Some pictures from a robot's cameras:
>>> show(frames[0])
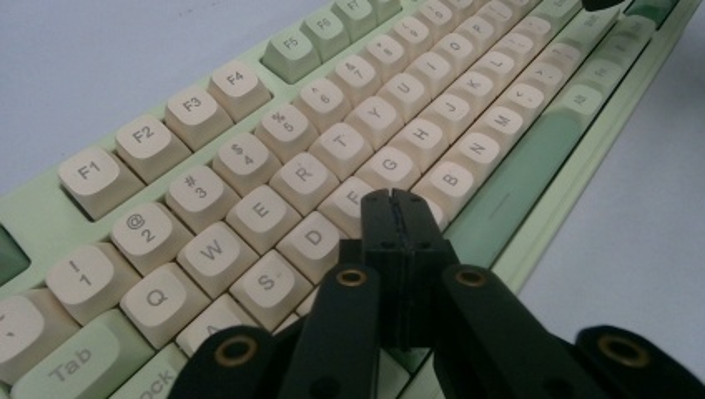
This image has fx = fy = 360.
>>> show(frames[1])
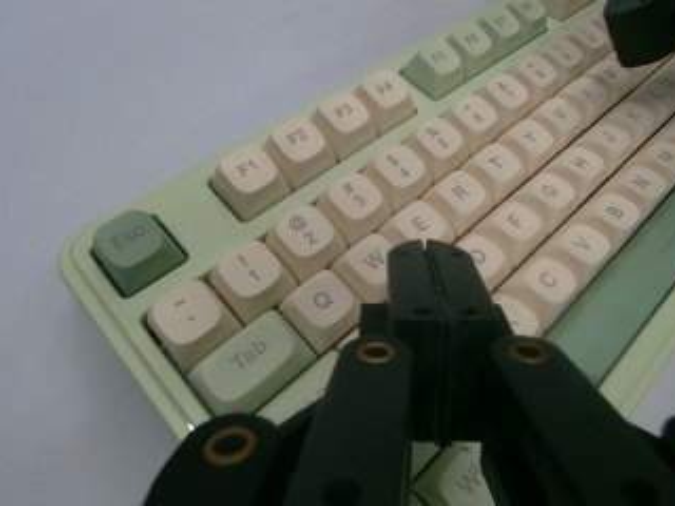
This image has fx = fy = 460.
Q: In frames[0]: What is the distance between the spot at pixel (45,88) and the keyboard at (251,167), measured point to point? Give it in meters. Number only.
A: 0.14
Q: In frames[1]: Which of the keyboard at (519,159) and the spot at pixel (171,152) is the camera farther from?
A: spot at pixel (171,152)
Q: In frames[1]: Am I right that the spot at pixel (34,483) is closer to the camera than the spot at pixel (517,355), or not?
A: No.
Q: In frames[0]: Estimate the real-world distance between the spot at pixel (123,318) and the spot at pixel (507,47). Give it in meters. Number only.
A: 0.18
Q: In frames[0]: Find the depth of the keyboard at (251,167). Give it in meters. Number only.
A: 0.12
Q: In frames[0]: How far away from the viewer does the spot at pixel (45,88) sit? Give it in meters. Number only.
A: 0.18
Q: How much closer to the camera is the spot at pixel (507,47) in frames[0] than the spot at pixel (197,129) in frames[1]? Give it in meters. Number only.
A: 0.04
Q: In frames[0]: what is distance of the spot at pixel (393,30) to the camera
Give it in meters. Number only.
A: 0.16
